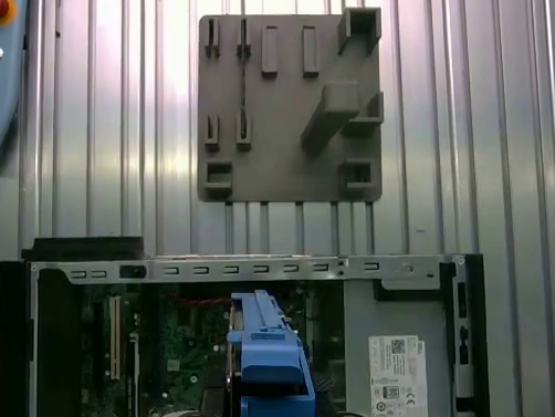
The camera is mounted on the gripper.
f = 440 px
Any idea how wide the grey holder at [291, 117] is (centimeters)? Digits only.
=> 20.2
